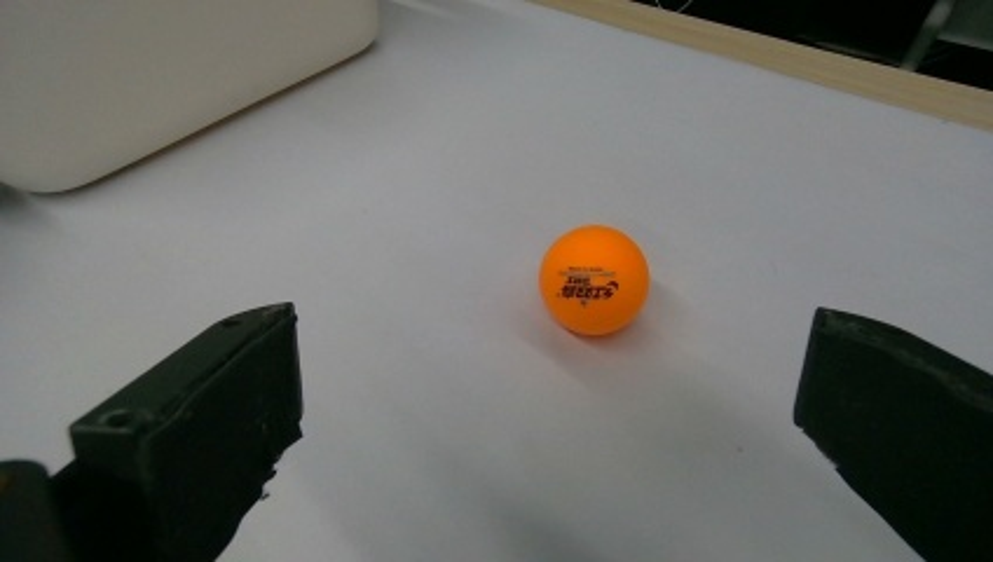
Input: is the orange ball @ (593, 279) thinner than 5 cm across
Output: yes
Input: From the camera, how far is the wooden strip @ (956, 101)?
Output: 32.2 cm
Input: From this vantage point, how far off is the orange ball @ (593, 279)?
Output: 17.2 cm
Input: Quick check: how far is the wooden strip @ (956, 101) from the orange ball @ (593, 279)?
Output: 32.1 cm
